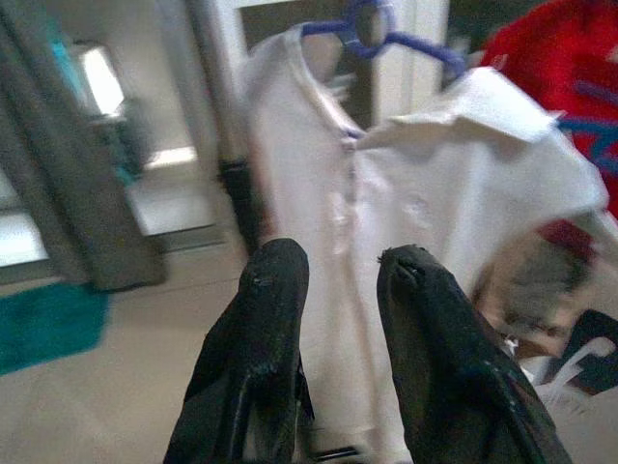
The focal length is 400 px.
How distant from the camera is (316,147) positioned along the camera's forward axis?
332mm

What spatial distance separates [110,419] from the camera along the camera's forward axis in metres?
0.843

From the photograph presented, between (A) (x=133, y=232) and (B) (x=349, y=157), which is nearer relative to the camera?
(B) (x=349, y=157)

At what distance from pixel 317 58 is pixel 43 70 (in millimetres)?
780

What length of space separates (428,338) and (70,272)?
114.4 cm

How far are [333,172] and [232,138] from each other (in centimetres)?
8.8

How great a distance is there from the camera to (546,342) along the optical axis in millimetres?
282

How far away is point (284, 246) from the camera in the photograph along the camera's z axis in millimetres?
92

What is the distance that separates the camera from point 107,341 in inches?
38.59

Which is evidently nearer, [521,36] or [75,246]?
[521,36]

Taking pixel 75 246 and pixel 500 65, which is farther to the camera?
pixel 75 246

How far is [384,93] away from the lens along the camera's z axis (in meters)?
0.733

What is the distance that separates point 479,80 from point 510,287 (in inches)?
5.76

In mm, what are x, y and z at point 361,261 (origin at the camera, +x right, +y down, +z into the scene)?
(45, 28, 351)

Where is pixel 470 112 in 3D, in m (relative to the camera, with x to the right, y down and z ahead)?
(0.102, -0.075, 0.248)

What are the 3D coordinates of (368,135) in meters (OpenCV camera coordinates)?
(0.043, -0.072, 0.299)

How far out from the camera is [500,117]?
24.1cm

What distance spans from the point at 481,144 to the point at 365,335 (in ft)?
0.719

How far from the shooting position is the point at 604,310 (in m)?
0.260

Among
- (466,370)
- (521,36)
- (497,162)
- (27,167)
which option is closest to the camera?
(466,370)

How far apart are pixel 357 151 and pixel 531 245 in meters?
0.142

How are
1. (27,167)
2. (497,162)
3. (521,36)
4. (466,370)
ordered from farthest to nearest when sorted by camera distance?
1. (27,167)
2. (521,36)
3. (497,162)
4. (466,370)

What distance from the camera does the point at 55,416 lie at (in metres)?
0.856
